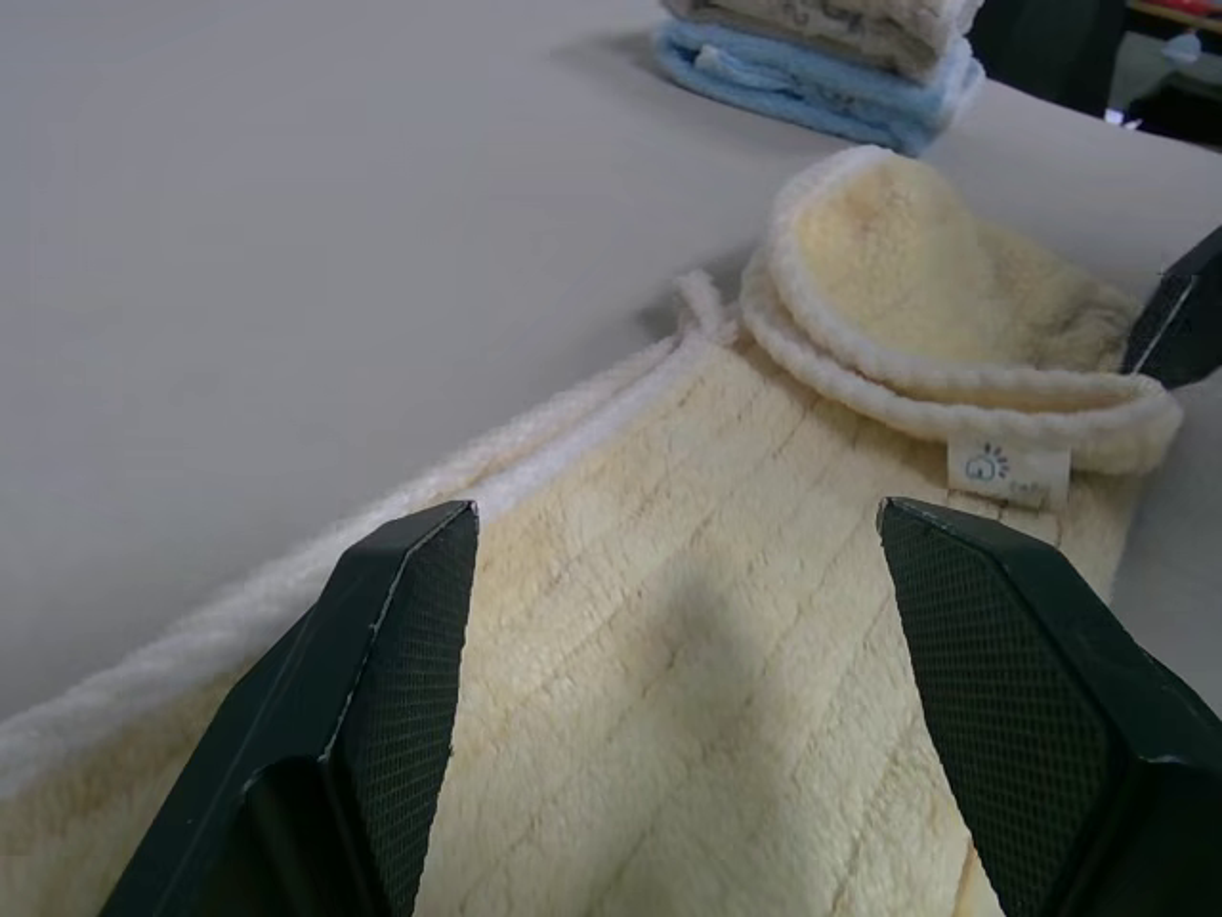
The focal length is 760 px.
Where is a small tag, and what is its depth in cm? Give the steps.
Location: (999, 469)
Edge pixels: (950, 463), (1068, 482)
Size in the image = √((1068 - 950)² + (482 - 463)²) = 120 px
Real size ≈ 2.5 cm
Depth = focal length × real size / size in the image = 760 × 2.5 / 120 = 15.8 cm
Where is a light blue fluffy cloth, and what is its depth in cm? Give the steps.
Location: (816, 90)
Edge pixels: (677, 80), (971, 100)
Size in the image = √((971 - 677)² + (100 - 80)²) = 295 px
Real size ≈ 15.7 cm
Depth = focal length × real size / size in the image = 760 × 15.7 / 295 = 40.4 cm
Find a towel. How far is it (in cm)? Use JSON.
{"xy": [905, 37], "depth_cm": 35.1}
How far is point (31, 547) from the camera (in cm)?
13.0
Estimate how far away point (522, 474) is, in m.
0.15
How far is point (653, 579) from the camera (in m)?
0.14
